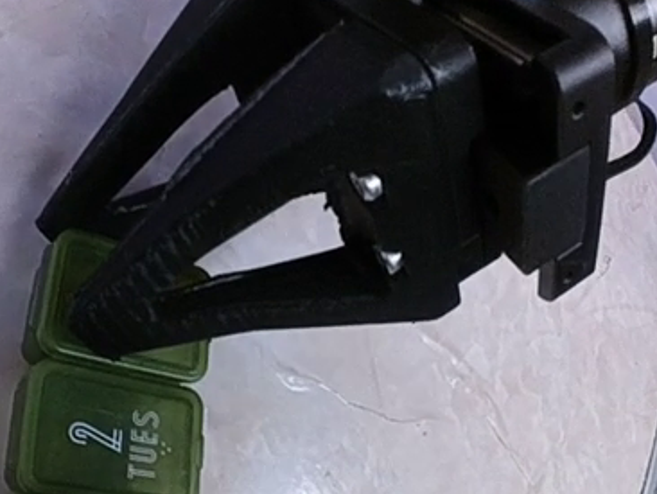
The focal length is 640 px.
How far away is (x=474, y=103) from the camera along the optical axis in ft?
0.329

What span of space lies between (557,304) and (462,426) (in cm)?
11.4

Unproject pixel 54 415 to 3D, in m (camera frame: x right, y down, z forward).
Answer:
(-0.054, 0.033, 0.115)

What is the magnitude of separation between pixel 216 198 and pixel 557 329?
246 millimetres

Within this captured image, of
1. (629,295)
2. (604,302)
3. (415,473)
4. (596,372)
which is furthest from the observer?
(629,295)

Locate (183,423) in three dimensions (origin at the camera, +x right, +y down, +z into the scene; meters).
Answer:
(-0.031, 0.038, 0.130)

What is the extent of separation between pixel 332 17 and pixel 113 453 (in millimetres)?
97

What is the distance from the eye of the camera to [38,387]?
0.116 meters

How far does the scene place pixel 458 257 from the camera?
122mm

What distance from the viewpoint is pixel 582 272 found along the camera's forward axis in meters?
0.129

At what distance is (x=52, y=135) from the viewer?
16.3 cm

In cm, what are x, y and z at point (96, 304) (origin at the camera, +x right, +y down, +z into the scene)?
(-4.2, 1.0, 11.0)

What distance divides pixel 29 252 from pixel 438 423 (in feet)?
0.491

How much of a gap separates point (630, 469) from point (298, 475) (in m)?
0.230

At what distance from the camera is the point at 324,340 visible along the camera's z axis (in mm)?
200

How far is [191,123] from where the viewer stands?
200 mm

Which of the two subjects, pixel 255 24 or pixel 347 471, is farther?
pixel 347 471

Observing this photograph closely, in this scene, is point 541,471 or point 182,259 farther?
point 541,471

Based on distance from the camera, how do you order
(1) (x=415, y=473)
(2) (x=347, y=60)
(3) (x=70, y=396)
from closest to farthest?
(2) (x=347, y=60), (3) (x=70, y=396), (1) (x=415, y=473)

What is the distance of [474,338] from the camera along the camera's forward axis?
0.253 meters

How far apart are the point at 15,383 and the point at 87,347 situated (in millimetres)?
30

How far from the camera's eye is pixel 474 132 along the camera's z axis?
0.343 feet
